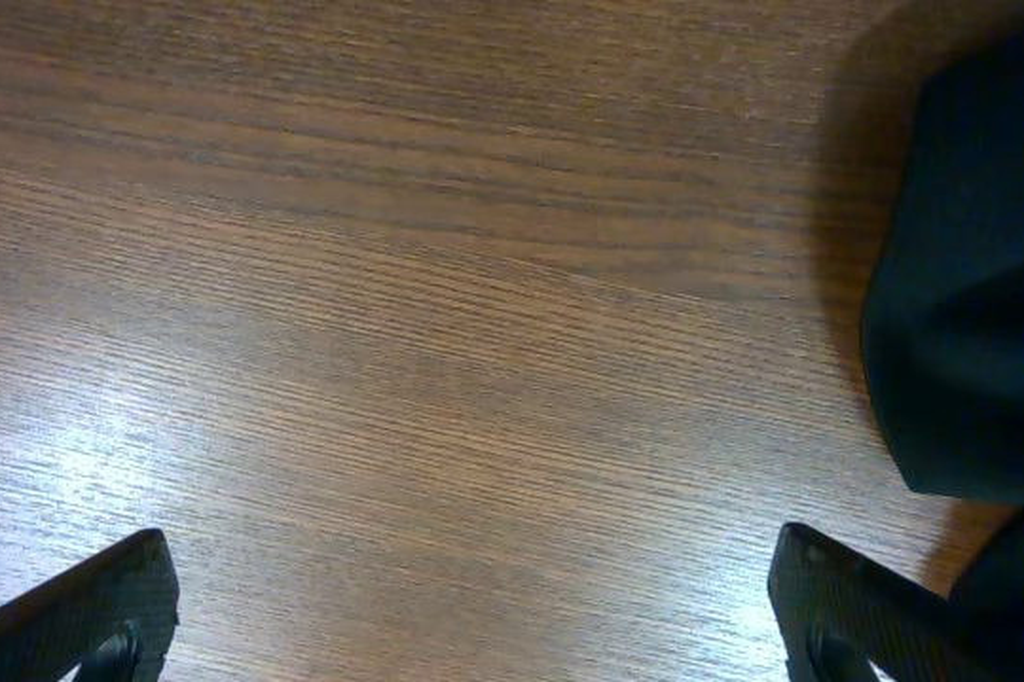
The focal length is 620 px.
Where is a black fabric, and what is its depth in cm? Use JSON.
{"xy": [975, 296], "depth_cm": 15.5}
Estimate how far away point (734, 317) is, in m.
0.171
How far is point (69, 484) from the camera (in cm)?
21.0
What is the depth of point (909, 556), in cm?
18.6
